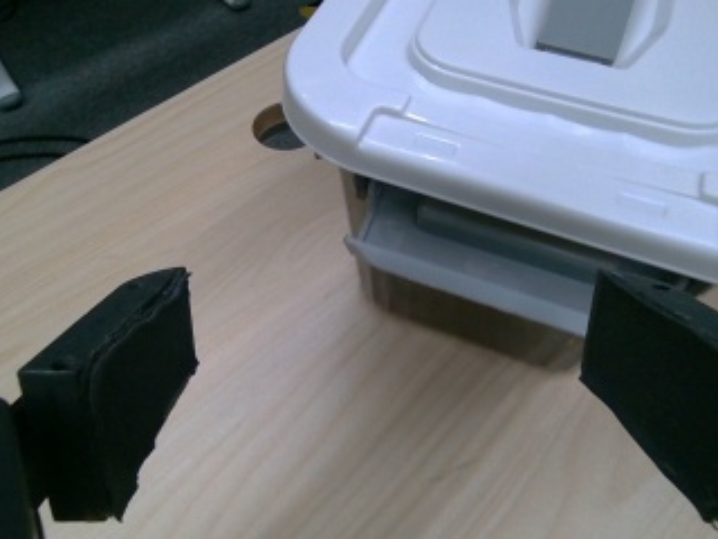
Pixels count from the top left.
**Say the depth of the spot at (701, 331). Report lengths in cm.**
It's 6.8cm away.

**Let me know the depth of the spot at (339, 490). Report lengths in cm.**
Estimated at 20.9cm.

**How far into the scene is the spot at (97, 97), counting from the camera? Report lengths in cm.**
132.1cm.

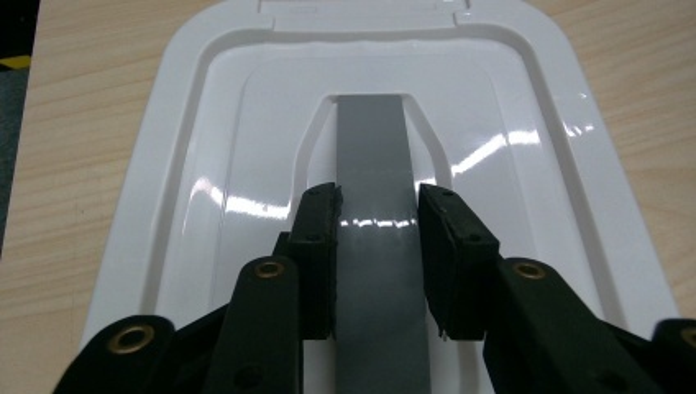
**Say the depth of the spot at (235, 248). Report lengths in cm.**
It's 12.6cm away.

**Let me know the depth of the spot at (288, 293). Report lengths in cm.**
Estimated at 6.2cm.

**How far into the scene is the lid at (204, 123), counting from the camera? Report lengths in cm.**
14.8cm.

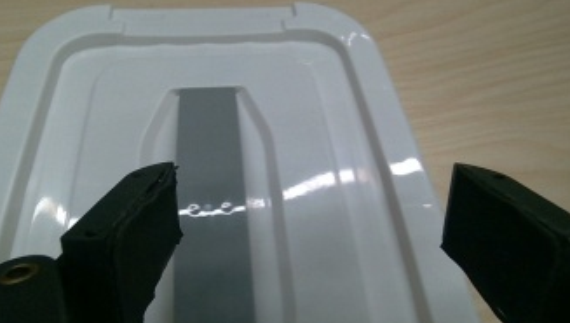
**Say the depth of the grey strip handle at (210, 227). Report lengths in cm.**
It's 14.2cm away.

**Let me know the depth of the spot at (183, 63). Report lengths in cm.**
Estimated at 18.4cm.

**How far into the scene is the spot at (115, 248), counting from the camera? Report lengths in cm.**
6.5cm.

